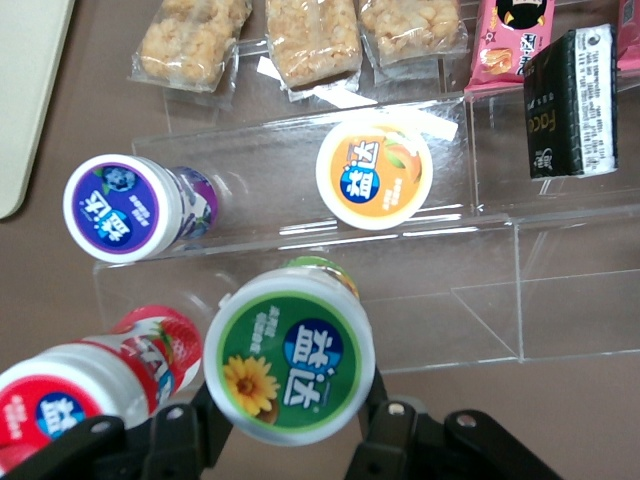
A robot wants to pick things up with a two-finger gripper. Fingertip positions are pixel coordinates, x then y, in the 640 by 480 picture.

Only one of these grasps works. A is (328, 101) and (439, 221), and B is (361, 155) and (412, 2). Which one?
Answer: A

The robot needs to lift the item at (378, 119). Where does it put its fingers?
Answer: [[315, 129], [425, 219]]

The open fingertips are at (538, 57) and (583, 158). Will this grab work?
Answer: No

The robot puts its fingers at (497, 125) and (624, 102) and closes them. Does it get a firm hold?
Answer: Yes

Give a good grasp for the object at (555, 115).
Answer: [[504, 112], [619, 103]]

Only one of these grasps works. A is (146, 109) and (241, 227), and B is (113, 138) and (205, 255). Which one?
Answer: B

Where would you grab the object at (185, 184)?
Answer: [[140, 142], [153, 274]]

